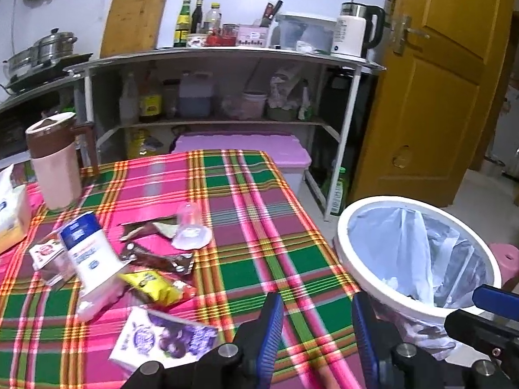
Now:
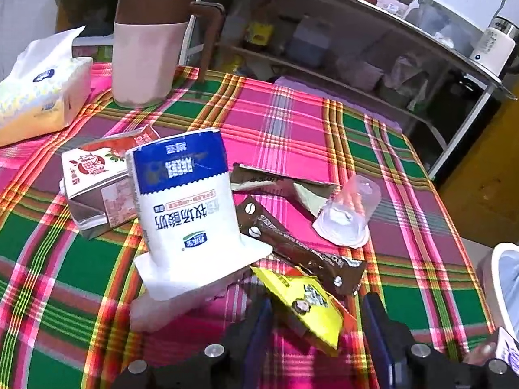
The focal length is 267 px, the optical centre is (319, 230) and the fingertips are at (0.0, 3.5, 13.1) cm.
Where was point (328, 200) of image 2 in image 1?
[182, 225]
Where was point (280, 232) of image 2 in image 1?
[145, 253]
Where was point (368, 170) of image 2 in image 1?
[218, 193]
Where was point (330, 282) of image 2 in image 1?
[176, 270]
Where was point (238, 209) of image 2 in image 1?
[116, 247]
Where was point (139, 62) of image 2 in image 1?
[55, 180]
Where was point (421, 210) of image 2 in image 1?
[264, 205]
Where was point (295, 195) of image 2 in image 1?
[157, 229]
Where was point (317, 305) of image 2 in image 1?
[150, 280]
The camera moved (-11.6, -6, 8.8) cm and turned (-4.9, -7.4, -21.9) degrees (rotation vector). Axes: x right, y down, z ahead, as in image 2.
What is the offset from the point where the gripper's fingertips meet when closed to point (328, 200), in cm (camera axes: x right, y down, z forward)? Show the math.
In image 1: (182, 225)
Lens distortion: too large to triangulate
Depth by eye ≈ 21.0 cm
Right of the camera = (x − centre x) × depth ÷ focal length = (328 − 319) × 21.0 ÷ 267 = 0.7 cm
Down from the camera = (y − centre y) × depth ÷ focal length = (200 − 230) × 21.0 ÷ 267 = -2.4 cm
From the fingertips = (right, down, depth) − fingertips = (0.7, -2.4, 21.0) − (0.0, 3.5, 13.1) = (0.7, -5.9, 7.9) cm
Would the fingertips close on that exact spot? no
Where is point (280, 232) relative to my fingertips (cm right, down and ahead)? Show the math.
In image 1: (145, 253)
Lens distortion: too large to triangulate
Depth by eye ≈ 16.1 cm
Right of the camera = (x − centre x) × depth ÷ focal length = (280 − 319) × 16.1 ÷ 267 = -2.4 cm
Down from the camera = (y − centre y) × depth ÷ focal length = (232 − 230) × 16.1 ÷ 267 = 0.1 cm
From the fingertips = (right, down, depth) − fingertips = (-2.4, 0.1, 16.1) − (0.0, 3.5, 13.1) = (-2.4, -3.4, 3.0) cm
Would the fingertips close on that exact spot? no
